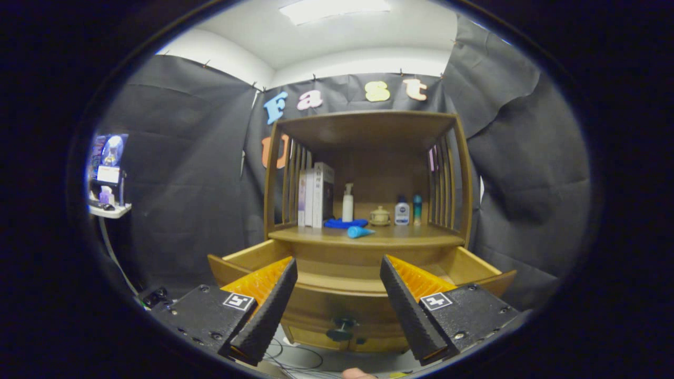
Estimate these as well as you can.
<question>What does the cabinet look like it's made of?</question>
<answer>wood</answer>
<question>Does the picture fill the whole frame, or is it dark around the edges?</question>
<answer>dark around the edges</answer>
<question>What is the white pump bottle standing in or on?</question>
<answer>a wooden cabinet shelf</answer>
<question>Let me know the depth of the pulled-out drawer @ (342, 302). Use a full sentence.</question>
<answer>The z-distance from the camera to the pulled-out drawer @ (342, 302) is 17.3 cm.</answer>
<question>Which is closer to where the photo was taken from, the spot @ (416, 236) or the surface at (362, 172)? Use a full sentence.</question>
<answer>Of the surface at (362, 172) and the spot @ (416, 236), the one nearer the lens is the spot @ (416, 236).</answer>
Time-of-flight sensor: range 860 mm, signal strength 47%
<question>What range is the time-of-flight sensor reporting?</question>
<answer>860 mm</answer>
